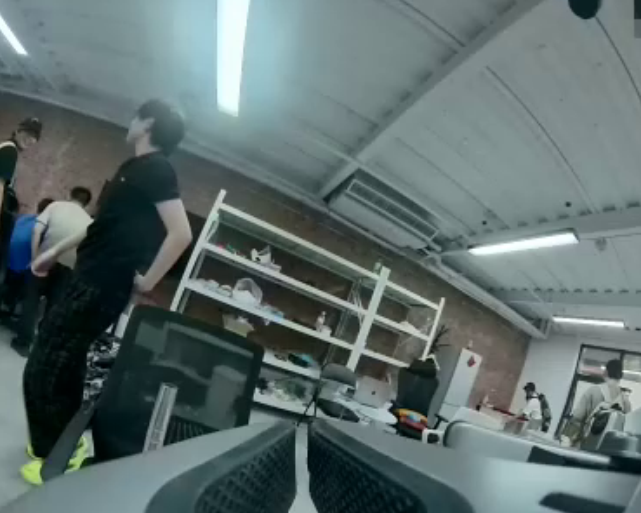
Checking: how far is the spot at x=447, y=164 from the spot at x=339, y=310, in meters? That's roughly 2.309 m.
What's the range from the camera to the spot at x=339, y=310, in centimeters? Depth: 371.4 cm.
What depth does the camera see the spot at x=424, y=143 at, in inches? Estimated at 96.8 in.
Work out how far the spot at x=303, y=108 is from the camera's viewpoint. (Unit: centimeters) It's about 256.5 cm away.
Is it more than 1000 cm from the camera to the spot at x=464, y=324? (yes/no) no
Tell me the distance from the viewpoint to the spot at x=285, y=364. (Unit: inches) Roughly 107.4 in from the viewpoint.
